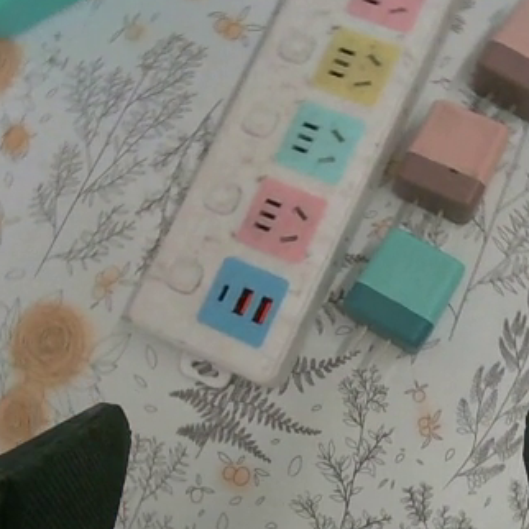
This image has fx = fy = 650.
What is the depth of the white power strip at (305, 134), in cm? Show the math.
Physical size ≈ 8.0 cm
Endpoints: (233, 99), (378, 170)
Size in the image = √((378 - 233)² + (170 - 99)²) = 161 px
Depth = focal length · physical size / size in the image = 650 · 8.0 / 161 = 32.3 cm
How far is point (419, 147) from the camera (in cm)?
30.3
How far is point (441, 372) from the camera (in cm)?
31.2
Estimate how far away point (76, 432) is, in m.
0.122
